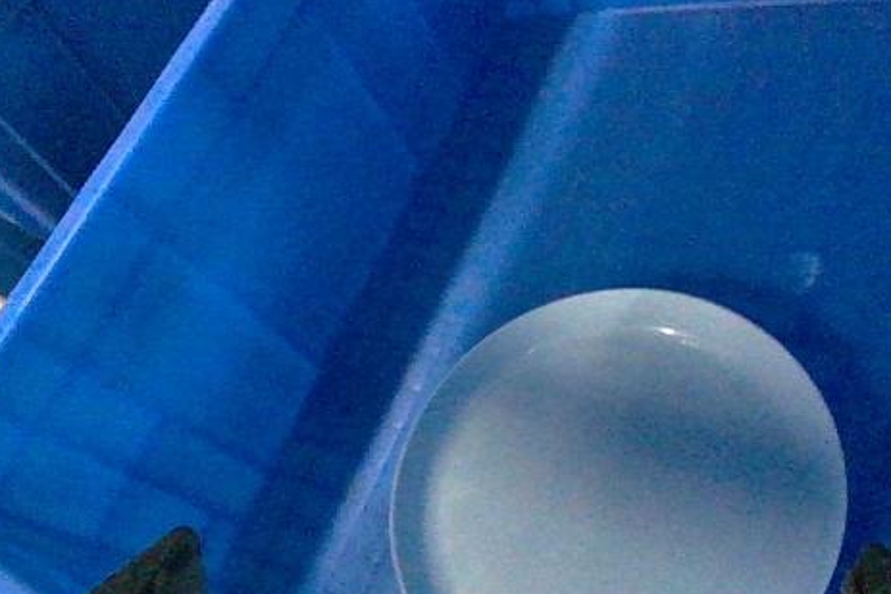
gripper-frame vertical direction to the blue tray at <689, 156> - Down
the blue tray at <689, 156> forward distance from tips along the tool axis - 34.0 centimetres
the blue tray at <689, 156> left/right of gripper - Right
